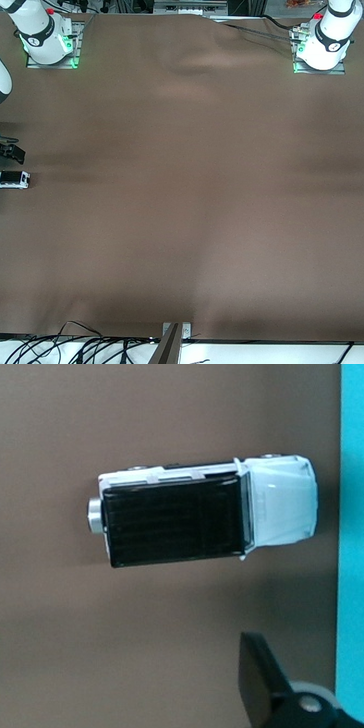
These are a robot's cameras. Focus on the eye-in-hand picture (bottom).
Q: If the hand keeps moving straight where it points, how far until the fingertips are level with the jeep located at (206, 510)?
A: 0.061 m in the pointing direction.
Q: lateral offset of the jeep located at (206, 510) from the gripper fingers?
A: Estimate: 0.042 m to the right.
